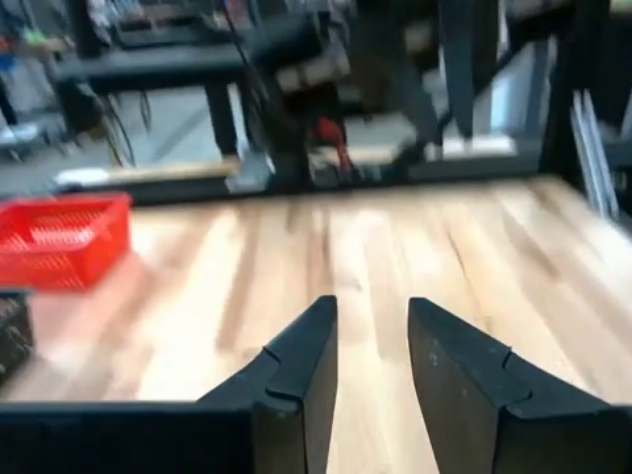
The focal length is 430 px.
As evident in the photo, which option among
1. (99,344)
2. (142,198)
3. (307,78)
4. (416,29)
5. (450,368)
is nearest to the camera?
(450,368)

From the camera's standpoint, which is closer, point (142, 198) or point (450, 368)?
point (450, 368)

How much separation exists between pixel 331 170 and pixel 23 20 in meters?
4.658

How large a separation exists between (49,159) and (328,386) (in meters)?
4.221

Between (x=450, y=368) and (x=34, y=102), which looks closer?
(x=450, y=368)

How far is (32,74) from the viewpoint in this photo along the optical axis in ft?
14.283

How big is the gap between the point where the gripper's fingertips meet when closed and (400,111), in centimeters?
15.1

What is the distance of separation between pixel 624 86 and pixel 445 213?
224.9 centimetres

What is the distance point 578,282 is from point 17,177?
3896 millimetres

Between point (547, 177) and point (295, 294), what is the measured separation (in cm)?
39.6

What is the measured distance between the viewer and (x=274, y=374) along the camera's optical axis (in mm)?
66

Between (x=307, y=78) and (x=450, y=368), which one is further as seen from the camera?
(x=307, y=78)

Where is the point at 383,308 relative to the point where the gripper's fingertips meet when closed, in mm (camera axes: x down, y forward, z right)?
(42, 255, 43)

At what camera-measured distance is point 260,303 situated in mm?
388

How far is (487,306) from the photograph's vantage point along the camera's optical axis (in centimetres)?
35.4

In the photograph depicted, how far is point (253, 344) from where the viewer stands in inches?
13.48

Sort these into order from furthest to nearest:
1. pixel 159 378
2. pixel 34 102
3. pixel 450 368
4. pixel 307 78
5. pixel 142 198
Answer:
pixel 34 102
pixel 142 198
pixel 159 378
pixel 307 78
pixel 450 368

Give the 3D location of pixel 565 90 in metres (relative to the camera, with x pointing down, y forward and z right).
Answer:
(-0.177, 0.499, 0.302)

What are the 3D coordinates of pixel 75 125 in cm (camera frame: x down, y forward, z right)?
(-101.2, 396.8, -218.2)

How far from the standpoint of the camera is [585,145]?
491 millimetres

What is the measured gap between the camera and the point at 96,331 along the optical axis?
37.5 centimetres

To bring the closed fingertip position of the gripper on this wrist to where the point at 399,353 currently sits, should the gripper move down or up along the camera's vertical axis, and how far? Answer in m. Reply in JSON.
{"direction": "down", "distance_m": 0.068}

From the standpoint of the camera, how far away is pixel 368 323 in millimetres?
351

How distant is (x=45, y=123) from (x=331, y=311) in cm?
490.0

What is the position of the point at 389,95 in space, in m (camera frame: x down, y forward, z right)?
(-0.078, 0.235, 0.041)

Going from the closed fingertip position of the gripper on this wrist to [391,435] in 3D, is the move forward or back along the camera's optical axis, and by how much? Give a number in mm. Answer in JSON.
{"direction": "forward", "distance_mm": 151}

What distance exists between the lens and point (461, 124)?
0.649 ft
